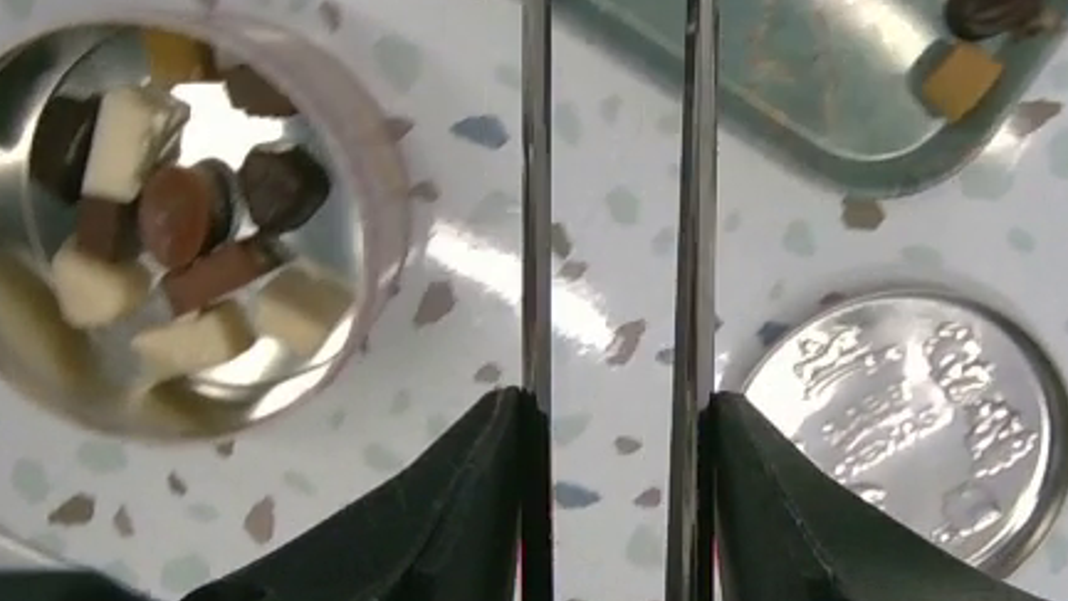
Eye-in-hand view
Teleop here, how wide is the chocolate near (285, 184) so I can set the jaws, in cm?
2.8 cm.
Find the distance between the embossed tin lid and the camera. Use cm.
37.6 cm.
